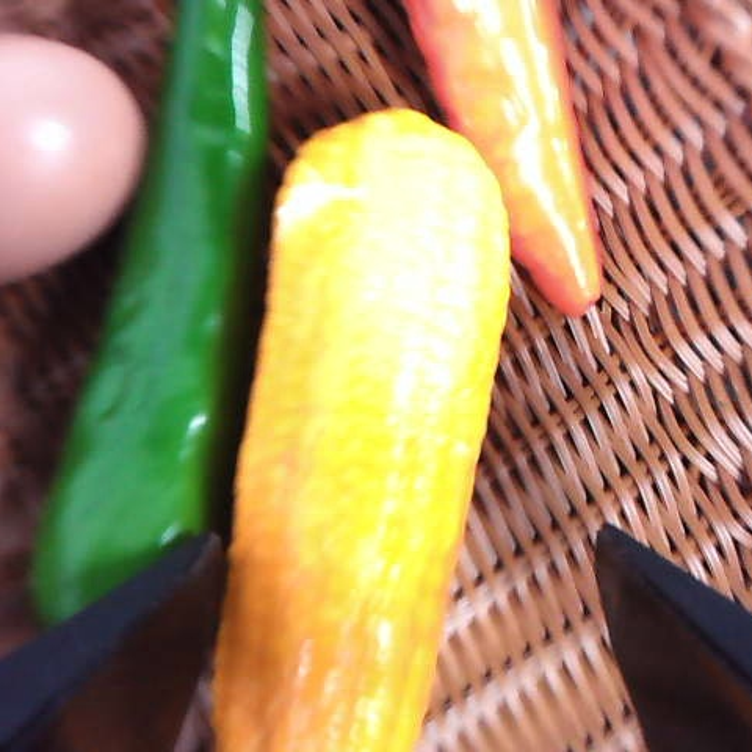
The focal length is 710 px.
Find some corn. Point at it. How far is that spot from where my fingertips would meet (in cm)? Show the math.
Where the fingertips would meet: pixel (417, 547), depth: about 12.3 cm
Corn: pixel (370, 423), depth: about 11.8 cm
Ahead = object depth - fingertip depth = 11.8 - 12.3 = -0.5 cm
Right of the fingertips: about -0.8 cm
Down from the fingertips: about -2.2 cm
Distance = sqrt(ahead^2 + right^2 + down^2) = sqrt((-0.5)^2 + (-0.8)^2 + (-2.2)^2) = 2.4 cm
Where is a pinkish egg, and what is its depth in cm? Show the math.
Pixel: (10, 157)
Edges: (21, 36), (21, 278)
Apparent size = 278 - 36 = 242 px
Real size: about 4.6 cm
Distance = focal length * real size / apparent size = 710 * 4.6 / 242 = 13.5 cm
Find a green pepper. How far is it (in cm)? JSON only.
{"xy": [165, 345], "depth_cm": 13.1}
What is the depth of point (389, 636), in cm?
11.5
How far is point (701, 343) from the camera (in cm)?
16.0
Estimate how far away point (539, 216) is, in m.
0.155
